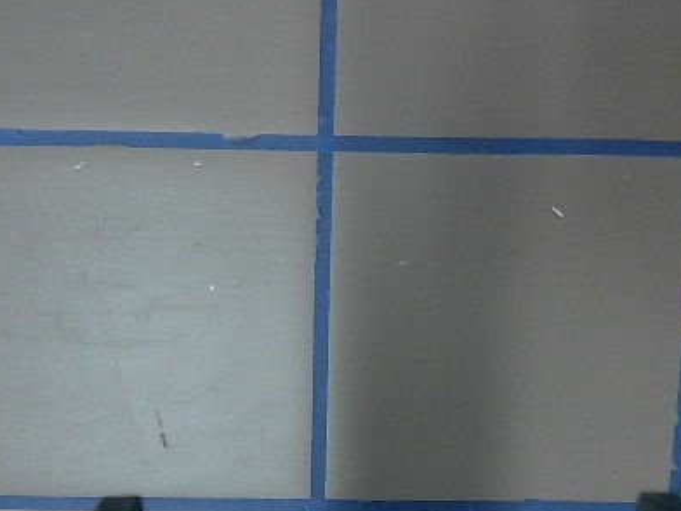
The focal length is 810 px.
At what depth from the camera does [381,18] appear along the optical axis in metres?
0.51

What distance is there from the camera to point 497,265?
20.49 inches

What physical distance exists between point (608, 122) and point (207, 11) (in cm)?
25.6

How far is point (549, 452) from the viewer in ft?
1.75

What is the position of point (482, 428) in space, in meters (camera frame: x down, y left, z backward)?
(0.114, -0.093, -0.530)

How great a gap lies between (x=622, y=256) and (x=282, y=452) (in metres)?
0.25

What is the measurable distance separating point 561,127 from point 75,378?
348mm

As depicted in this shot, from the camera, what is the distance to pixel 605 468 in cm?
53.5

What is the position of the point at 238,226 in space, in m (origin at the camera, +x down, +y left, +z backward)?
(-0.018, 0.064, -0.515)

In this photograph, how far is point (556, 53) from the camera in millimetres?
510

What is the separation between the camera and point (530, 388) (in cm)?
52.9

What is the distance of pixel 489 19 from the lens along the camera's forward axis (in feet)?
1.66

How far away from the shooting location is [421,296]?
521mm

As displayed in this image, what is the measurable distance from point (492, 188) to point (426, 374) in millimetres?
126

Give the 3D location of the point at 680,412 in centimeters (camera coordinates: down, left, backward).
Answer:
(10.4, -22.4, -53.3)

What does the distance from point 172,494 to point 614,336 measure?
308 millimetres

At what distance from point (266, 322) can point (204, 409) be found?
71mm

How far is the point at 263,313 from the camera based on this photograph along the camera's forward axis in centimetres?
52.0
